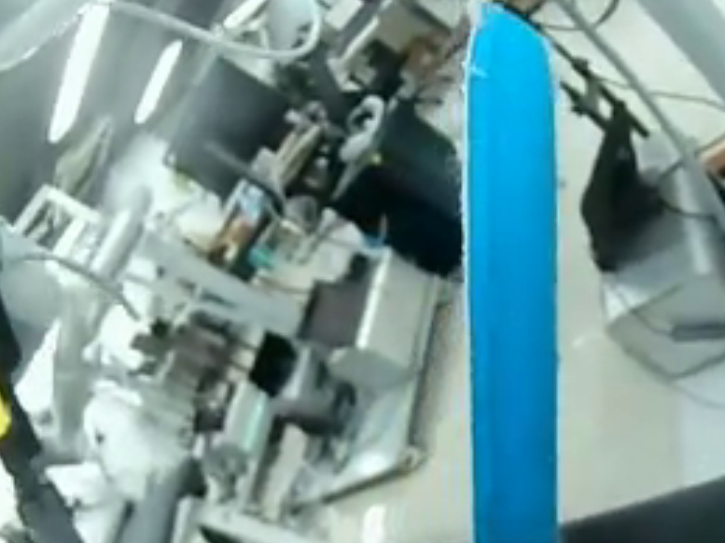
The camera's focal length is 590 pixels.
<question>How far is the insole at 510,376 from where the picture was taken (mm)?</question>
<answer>About 72 mm</answer>
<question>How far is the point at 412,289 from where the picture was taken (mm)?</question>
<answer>About 2153 mm</answer>
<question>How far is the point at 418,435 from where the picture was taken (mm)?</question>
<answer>About 1875 mm</answer>
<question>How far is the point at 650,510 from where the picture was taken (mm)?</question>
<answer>About 190 mm</answer>
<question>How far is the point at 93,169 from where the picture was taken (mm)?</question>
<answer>About 5951 mm</answer>
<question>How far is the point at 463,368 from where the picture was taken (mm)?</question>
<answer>About 1865 mm</answer>
